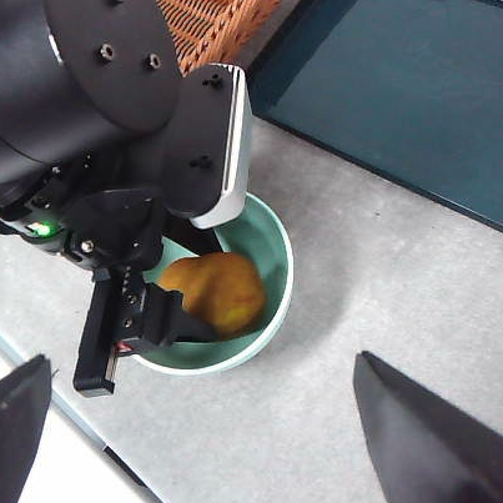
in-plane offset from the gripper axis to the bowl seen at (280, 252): Right 4.6 centimetres / down 5.9 centimetres.
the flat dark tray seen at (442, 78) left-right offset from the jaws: Right 16.6 centimetres.
